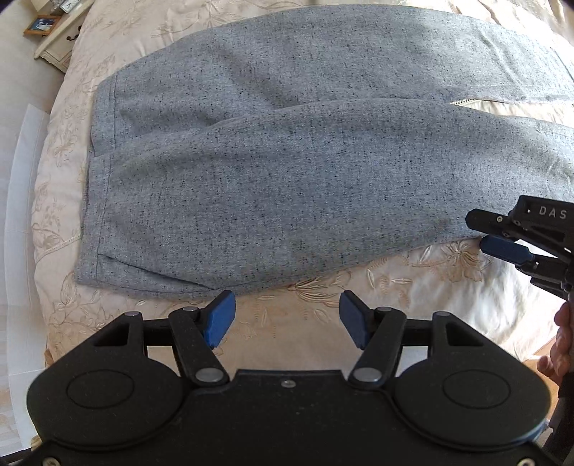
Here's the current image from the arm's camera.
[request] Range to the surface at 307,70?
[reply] 25.5 centimetres
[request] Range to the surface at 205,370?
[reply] 6.1 centimetres
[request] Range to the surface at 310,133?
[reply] 22.4 centimetres
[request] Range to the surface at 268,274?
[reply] 22.5 centimetres
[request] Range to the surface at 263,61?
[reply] 26.1 centimetres
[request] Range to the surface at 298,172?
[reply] 23.2 centimetres
